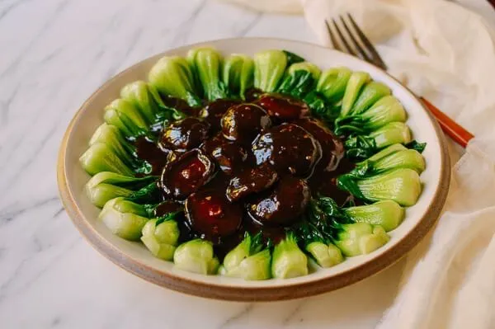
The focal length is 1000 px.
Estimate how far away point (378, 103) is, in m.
0.766
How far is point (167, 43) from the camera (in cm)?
93.0
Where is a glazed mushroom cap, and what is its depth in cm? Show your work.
Position in the image: (287, 149)
Opposite edges: (252, 143), (320, 156)
Size in the image = sqrt((320 - 252)^2 + (156 - 143)^2) = 69 px
Actual size: about 4.7 cm
Distance from the camera = focal length * actual size / size in the image = 1000 * 4.7 / 69 = 68.1 cm
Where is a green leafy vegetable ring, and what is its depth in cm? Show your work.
Position in the image: (320, 218)
Opposite edges: (82, 156), (424, 168)
Size in the image = sqrt((424 - 82)^2 + (168 - 156)^2) = 342 px
Actual size: about 24.3 cm
Distance from the camera = focal length * actual size / size in the image = 1000 * 24.3 / 342 = 71.1 cm
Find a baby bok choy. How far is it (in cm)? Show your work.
Position in the image: (384, 186)
Opposite edges: (337, 185), (421, 187)
Size in the image = sqrt((421 - 337)^2 + (187 - 185)^2) = 84 px
Actual size: about 5.7 cm
Distance from the camera = focal length * actual size / size in the image = 1000 * 5.7 / 84 = 67.9 cm
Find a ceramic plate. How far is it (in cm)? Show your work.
Position in the image: (236, 285)
Opposite edges: (61, 190), (447, 186)
Size in the image = sqrt((447 - 61)^2 + (190 - 186)^2) = 386 px
Actual size: about 25.4 cm
Distance from the camera = focal length * actual size / size in the image = 1000 * 25.4 / 386 = 65.8 cm
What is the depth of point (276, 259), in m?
0.637
